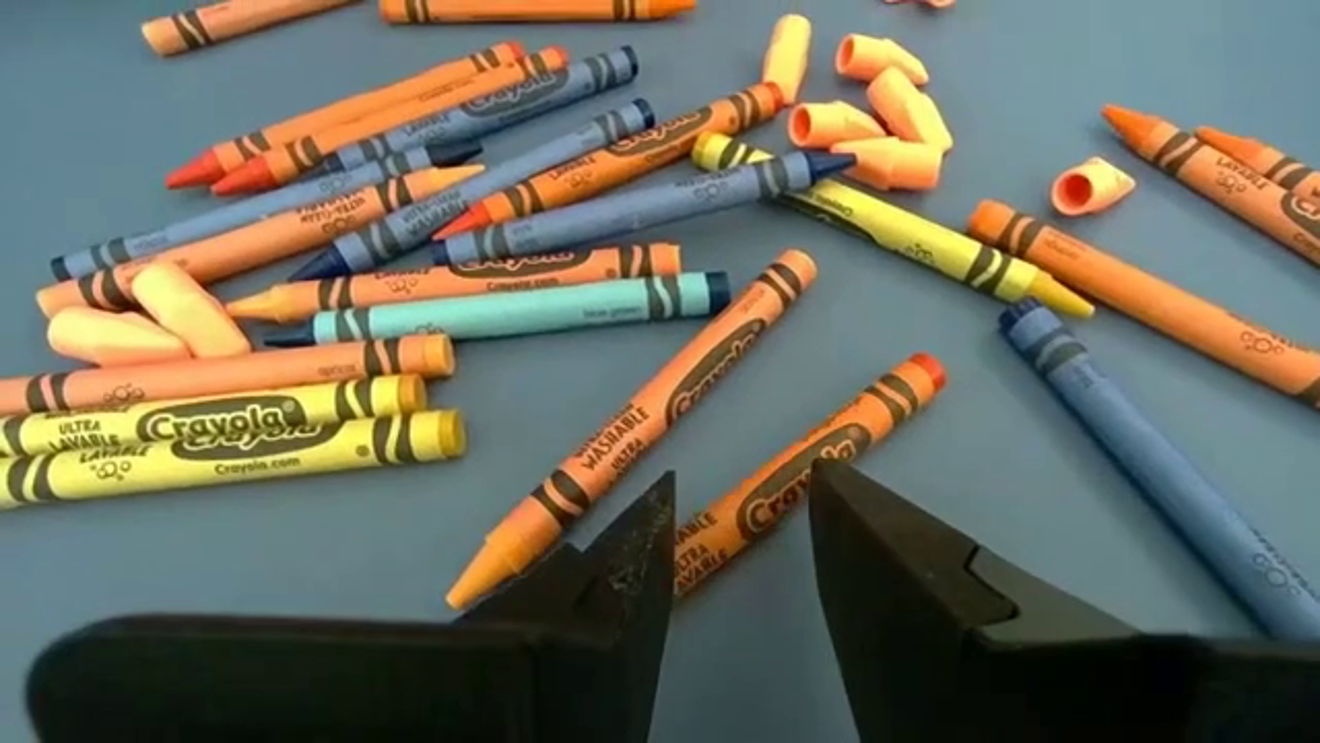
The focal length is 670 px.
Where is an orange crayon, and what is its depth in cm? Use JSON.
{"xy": [574, 486], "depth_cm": 11.1}
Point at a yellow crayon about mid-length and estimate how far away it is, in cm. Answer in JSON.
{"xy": [368, 442], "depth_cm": 11.5}
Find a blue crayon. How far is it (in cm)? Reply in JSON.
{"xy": [1259, 576], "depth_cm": 10.3}
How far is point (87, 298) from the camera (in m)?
0.133
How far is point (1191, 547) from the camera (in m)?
0.110
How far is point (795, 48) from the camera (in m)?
0.174
